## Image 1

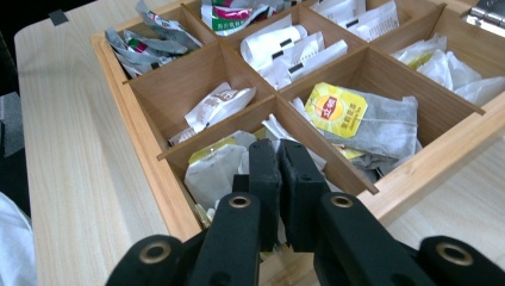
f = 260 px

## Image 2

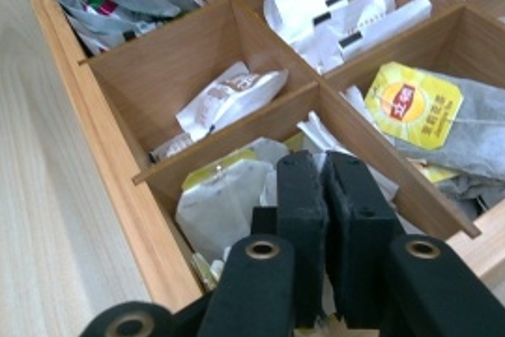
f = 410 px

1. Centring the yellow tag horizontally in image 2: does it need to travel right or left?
Left
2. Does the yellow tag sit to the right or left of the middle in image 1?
Right
